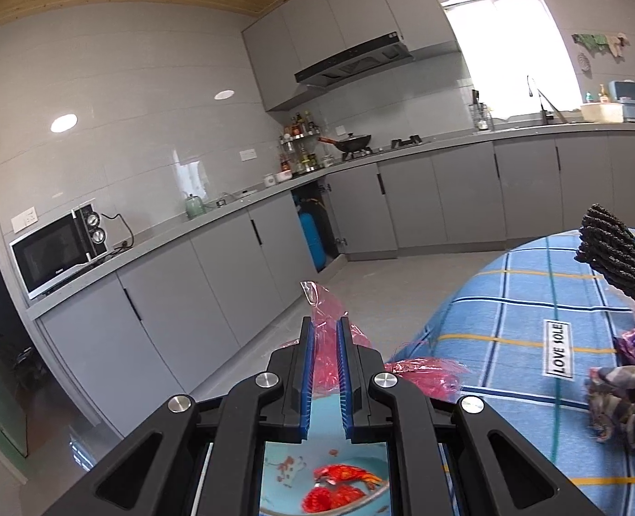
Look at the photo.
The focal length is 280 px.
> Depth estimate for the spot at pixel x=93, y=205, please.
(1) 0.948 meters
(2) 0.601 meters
(1) 0.948 meters
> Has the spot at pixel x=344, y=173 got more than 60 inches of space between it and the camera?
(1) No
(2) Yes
(2) Yes
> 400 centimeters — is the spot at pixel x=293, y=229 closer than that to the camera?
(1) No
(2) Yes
(2) Yes
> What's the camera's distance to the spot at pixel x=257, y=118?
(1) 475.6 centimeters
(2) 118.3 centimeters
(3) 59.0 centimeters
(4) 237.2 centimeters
(4) 237.2 centimeters
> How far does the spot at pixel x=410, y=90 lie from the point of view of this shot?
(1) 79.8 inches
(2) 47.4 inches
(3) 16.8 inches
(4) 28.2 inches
(1) 79.8 inches
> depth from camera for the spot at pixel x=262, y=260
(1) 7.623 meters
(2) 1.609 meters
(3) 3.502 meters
(2) 1.609 meters
